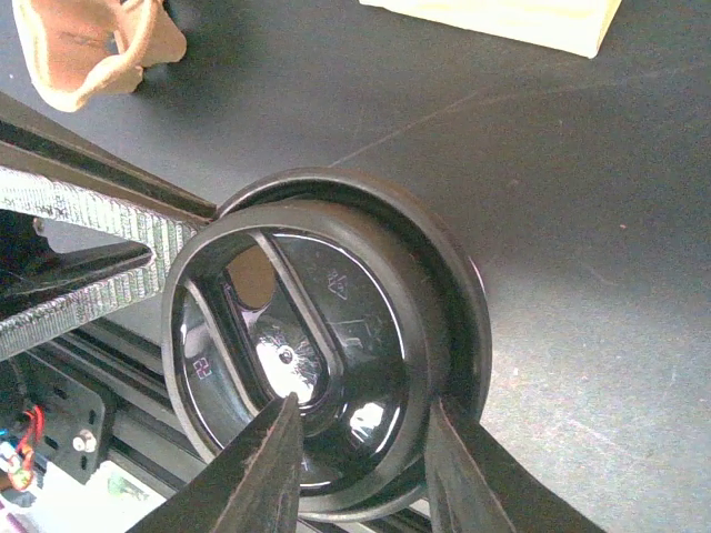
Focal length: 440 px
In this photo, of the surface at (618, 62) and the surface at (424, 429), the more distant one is the surface at (618, 62).
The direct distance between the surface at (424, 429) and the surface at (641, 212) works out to 5.6in.
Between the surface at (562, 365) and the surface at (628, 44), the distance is 5.2in.
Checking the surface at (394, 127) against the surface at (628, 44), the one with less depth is the surface at (628, 44).
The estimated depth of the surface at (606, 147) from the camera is 6.9in.
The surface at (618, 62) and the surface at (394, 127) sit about 3.7in from each other.
